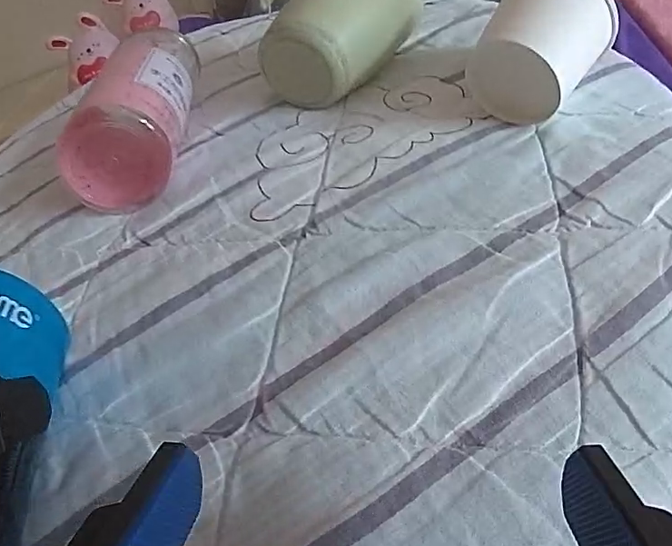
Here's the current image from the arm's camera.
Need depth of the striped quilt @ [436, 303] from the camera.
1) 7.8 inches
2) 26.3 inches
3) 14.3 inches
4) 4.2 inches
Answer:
1)
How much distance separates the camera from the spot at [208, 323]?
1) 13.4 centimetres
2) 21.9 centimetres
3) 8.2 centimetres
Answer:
2)
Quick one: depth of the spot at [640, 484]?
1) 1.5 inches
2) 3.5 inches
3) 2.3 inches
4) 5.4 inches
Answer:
4)
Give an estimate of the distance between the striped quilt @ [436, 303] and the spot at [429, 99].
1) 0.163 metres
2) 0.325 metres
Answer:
1)
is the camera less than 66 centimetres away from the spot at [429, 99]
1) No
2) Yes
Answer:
2)
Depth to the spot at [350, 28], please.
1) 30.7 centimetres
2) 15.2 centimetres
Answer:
1)
